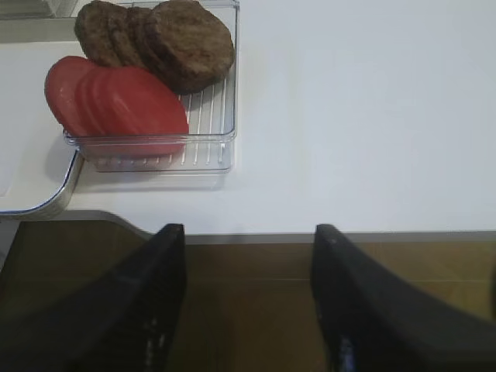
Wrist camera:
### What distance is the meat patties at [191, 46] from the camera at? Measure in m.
0.357 m

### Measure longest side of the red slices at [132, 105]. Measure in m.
0.108 m

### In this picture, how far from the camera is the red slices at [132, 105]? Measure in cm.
29.7 cm

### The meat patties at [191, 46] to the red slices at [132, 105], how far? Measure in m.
0.096 m

